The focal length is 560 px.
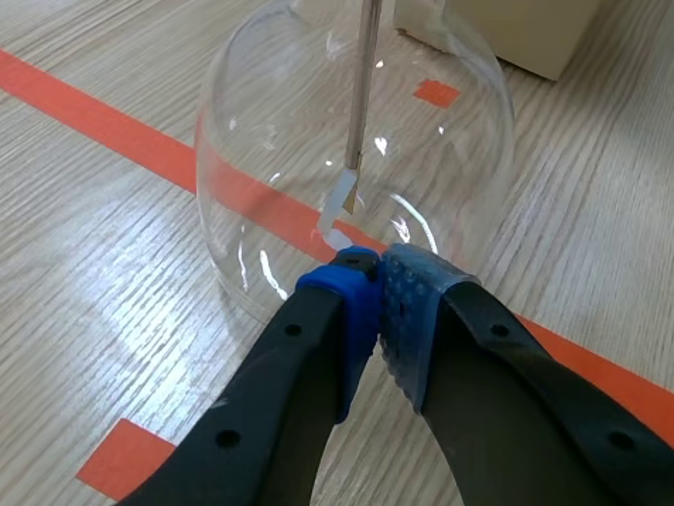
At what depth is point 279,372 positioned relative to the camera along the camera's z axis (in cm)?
8.1

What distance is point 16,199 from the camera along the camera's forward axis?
0.689 feet

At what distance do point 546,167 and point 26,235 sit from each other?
0.215 m

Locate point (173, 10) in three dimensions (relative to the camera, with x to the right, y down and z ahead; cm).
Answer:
(-8.8, -13.0, 29.5)

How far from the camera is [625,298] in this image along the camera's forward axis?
0.683ft

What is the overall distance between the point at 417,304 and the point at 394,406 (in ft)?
0.253

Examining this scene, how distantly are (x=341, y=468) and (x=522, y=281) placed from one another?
0.322 feet

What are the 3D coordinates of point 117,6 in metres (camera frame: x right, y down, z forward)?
(-0.117, -0.132, 0.293)

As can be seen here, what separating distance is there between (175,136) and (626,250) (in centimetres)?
19.4

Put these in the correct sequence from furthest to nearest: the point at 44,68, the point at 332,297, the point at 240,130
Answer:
the point at 44,68 > the point at 240,130 > the point at 332,297

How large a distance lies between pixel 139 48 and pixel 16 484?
20.5 cm

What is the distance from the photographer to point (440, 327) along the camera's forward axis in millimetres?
103

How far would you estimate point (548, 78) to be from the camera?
0.946 feet

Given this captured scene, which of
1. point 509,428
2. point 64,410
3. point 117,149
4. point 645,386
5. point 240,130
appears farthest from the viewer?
point 117,149

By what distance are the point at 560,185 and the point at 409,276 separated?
6.29 inches

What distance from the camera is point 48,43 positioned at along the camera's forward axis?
0.268 meters

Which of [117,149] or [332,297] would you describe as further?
[117,149]

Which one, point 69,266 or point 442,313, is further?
point 69,266

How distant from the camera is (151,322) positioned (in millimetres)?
185

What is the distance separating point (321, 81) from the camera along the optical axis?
12.6 cm

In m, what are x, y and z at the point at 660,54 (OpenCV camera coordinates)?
(0.186, -0.114, 0.315)

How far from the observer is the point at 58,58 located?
0.262m

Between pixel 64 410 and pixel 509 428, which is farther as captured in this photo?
pixel 64 410
